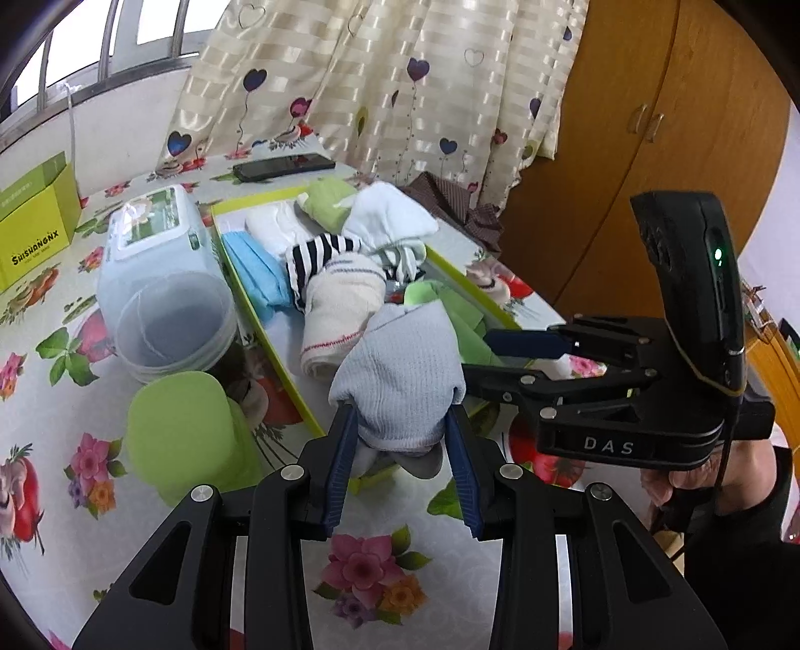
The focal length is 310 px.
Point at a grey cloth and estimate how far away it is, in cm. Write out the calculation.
Pixel: (401, 375)
Opposite edges: (344, 359), (462, 399)
Size in pixels = sqrt((462 - 344)**2 + (399 - 359)**2) = 125 px
Actual size ~ 5.2 cm
Distance = focal length * actual size / size in pixels = 310 * 5.2 / 125 = 12.9 cm
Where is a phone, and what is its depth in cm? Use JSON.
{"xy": [256, 170], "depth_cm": 38.8}
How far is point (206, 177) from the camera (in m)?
0.372
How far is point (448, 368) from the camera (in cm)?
12.5
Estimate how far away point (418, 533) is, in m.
0.137
